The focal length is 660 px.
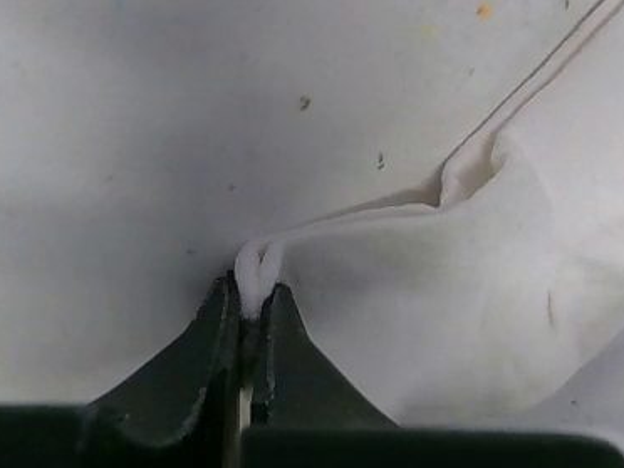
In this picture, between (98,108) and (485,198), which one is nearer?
(98,108)

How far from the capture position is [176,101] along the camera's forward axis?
0.122 m

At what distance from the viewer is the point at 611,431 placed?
27.0 cm

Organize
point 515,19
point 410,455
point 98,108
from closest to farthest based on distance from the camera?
point 410,455 < point 98,108 < point 515,19

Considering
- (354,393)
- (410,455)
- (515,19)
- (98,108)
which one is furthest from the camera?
(515,19)

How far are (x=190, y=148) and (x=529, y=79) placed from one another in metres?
0.081

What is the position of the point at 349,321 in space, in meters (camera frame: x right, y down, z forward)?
(0.010, 0.023, 0.172)

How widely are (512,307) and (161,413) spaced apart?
0.138 metres

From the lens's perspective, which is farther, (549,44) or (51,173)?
(549,44)

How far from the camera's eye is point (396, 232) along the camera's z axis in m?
0.156

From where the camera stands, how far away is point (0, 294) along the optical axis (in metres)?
0.129

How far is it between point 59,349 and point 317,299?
6.1 centimetres

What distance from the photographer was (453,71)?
0.473 ft

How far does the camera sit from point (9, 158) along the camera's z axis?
11.5 centimetres

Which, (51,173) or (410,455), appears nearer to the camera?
(410,455)

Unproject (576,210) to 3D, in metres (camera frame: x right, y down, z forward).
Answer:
(0.071, -0.006, 0.180)

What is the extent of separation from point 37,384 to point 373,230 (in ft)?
0.275

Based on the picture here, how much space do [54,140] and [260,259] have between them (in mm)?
52

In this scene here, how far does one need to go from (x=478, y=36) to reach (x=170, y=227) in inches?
3.06

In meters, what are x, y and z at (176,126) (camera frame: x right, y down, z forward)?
(-0.026, -0.021, 0.125)

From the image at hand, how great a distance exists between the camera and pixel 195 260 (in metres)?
0.144

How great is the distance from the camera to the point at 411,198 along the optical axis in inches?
6.30

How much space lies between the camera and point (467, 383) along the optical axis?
0.670 ft
